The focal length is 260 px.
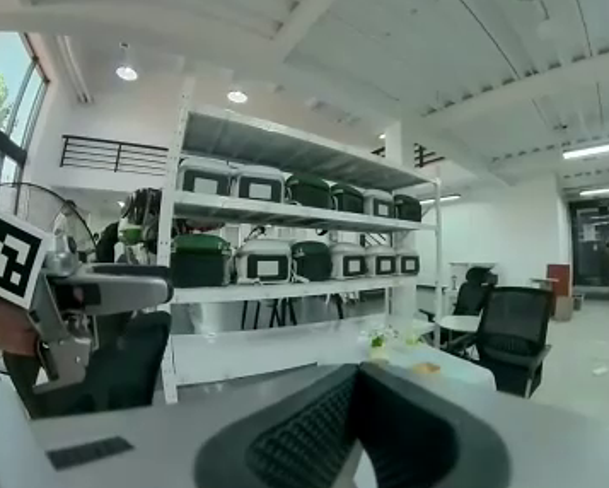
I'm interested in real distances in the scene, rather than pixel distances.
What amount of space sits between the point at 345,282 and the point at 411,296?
3.858ft

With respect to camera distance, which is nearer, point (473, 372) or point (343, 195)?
point (473, 372)

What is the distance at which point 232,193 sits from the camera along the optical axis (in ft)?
4.469

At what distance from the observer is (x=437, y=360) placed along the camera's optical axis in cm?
112.0

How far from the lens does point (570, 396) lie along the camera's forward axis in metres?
1.213

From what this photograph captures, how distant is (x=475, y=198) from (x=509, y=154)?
175.6 centimetres

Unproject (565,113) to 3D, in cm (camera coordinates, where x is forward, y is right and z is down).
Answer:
(178.4, 289.3, -151.8)

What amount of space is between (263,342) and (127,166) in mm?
4564

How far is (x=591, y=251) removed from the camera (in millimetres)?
3515

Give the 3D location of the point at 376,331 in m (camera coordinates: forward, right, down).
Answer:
(1.219, 0.348, 0.446)

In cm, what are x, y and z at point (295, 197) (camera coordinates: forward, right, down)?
(147.1, -5.2, -26.8)

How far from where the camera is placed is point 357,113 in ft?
7.814

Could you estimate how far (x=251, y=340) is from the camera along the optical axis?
1.606m

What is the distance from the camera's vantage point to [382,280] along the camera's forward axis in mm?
1642

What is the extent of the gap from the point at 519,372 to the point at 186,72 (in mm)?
4491

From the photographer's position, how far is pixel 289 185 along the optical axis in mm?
1496

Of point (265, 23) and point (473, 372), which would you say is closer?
point (473, 372)

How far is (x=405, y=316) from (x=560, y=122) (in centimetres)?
306.4

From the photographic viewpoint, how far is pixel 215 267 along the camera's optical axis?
1248 mm

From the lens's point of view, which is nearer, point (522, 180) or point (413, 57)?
point (413, 57)

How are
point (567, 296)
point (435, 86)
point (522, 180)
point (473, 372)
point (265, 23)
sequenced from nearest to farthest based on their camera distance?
point (473, 372)
point (265, 23)
point (435, 86)
point (567, 296)
point (522, 180)

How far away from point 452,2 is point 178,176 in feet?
6.606

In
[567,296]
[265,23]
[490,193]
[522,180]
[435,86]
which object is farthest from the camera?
[490,193]
